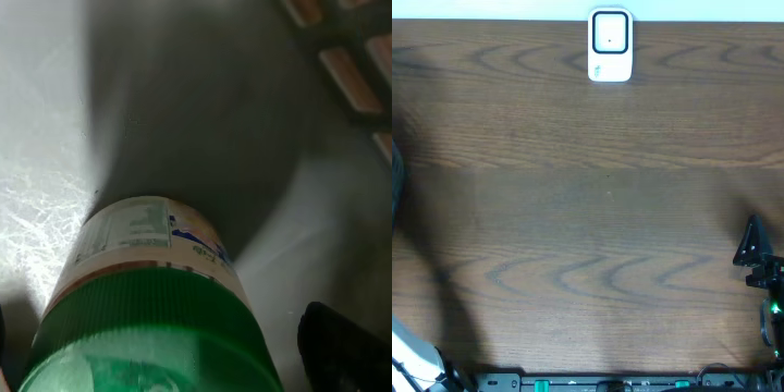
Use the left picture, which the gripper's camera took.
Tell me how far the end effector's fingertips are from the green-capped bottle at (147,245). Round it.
2 cm
